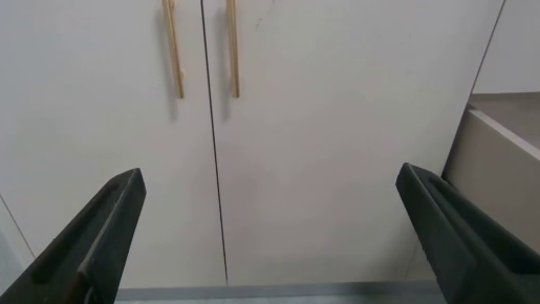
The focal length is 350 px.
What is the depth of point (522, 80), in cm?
52.2
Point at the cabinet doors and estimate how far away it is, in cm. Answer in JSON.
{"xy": [333, 125], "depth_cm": 56.2}
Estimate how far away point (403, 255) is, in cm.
75.1
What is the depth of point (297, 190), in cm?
64.0
